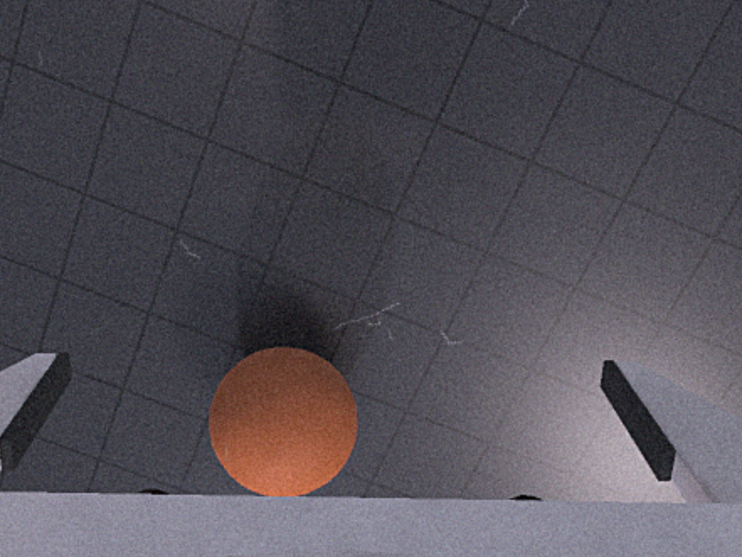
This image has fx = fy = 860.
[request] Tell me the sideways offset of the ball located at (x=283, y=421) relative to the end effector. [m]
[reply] 0.013 m left
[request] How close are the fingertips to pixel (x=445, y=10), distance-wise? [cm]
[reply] 10.6 cm
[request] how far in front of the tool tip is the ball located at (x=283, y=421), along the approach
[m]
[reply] 0.053 m
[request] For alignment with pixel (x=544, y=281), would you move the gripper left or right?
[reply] right
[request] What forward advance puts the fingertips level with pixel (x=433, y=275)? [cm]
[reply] 8.8 cm
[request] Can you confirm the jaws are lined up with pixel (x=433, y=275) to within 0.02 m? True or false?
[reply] false
